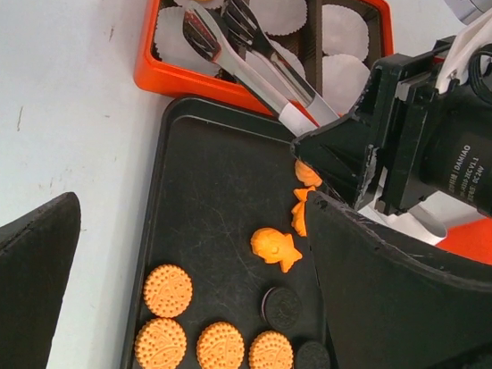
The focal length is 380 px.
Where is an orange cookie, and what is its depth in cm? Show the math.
Pixel: (220, 341)
Opposite edges: (197, 345), (244, 345)
Size in the image = 244 − 197 = 47 px
Actual size ≈ 4.7 cm
Depth = focal length × actual size ÷ size in the image = 380 × 4.7 ÷ 47 = 38.0 cm
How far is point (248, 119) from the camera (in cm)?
44.1
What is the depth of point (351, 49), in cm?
53.7
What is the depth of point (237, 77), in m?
0.331
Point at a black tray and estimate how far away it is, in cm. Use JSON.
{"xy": [223, 179], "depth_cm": 42.8}
